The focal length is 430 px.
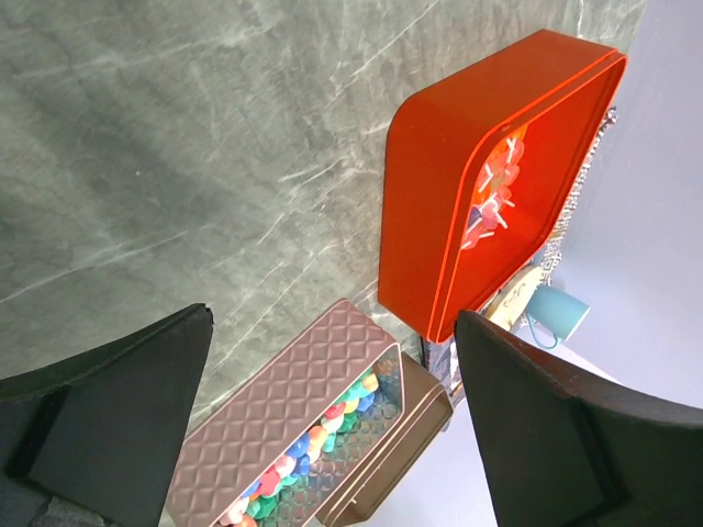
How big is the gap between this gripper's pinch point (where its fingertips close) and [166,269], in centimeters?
8.1

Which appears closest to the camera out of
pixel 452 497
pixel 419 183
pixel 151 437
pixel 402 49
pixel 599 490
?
pixel 599 490

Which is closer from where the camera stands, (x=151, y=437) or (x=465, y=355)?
(x=151, y=437)

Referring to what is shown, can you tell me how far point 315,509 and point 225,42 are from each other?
0.376 meters

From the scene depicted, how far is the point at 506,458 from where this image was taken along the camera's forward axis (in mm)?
100

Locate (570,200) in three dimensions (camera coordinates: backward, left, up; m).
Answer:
(-0.668, -0.345, 0.103)

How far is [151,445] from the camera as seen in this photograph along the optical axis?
106 millimetres

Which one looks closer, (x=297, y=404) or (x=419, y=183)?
(x=419, y=183)

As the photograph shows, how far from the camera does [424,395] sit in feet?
1.416

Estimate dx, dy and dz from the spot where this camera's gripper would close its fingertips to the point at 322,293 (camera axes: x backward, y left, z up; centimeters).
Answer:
(-13.5, 1.2, 0.0)

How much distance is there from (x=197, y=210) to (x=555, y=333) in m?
0.824

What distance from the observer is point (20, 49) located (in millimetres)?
110

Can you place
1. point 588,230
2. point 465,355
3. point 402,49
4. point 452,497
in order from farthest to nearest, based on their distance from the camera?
point 452,497
point 588,230
point 402,49
point 465,355

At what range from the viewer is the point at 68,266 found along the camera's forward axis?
150 millimetres

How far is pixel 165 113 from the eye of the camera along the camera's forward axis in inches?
5.75

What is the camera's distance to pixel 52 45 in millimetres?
114

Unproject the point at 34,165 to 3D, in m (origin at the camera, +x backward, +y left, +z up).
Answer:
(-0.126, 0.094, 0.030)

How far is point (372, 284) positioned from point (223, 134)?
188 mm

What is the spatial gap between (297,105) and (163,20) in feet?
0.213

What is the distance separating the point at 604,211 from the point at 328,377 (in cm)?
63.4

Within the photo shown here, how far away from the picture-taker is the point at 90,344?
174 millimetres

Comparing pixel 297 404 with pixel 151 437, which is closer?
pixel 151 437

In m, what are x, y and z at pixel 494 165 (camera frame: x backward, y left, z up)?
(-0.347, -0.117, 0.082)

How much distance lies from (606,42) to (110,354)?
500 millimetres

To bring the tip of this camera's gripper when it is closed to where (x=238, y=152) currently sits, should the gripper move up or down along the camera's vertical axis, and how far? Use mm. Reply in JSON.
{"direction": "up", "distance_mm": 65}

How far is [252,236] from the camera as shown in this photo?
208mm

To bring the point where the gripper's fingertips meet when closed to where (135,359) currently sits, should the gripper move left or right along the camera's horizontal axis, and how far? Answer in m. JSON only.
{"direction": "left", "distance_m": 0.043}
